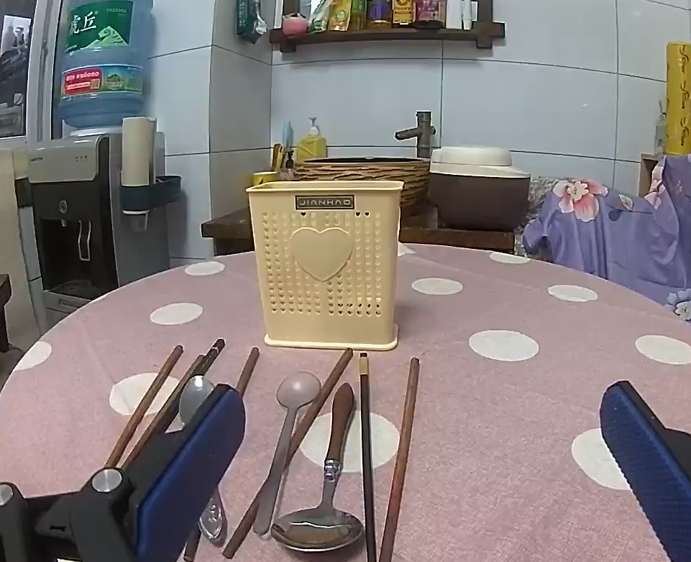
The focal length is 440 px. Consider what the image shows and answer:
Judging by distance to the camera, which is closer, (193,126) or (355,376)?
(355,376)

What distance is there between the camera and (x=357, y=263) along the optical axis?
400 millimetres

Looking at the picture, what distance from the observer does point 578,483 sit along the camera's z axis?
22.5cm

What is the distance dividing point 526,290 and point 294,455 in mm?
416

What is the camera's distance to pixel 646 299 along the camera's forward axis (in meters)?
0.50

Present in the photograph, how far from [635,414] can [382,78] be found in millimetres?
1445

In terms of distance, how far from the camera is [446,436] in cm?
29.1

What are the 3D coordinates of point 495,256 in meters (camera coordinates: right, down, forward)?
(0.258, -0.042, 0.731)

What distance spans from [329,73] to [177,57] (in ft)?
1.74

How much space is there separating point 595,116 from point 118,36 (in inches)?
57.16

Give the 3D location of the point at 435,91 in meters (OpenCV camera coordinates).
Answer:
(0.276, -0.612, 1.316)

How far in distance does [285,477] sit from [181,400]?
11.7 centimetres

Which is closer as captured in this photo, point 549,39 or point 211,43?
point 211,43

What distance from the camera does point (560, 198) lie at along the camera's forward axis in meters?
0.91

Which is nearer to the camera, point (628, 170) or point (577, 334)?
point (577, 334)

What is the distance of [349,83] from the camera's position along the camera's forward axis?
4.512 ft

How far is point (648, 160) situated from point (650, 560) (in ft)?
4.55

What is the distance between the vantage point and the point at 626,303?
1.616 feet

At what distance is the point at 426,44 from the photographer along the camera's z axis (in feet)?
4.18

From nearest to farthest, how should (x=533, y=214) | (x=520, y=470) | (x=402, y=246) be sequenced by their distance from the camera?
(x=520, y=470)
(x=402, y=246)
(x=533, y=214)

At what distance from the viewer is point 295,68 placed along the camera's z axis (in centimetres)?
140.4

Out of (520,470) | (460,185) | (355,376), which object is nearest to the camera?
(520,470)

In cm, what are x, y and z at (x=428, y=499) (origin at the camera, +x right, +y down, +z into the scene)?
(4.4, 12.9, 23.4)
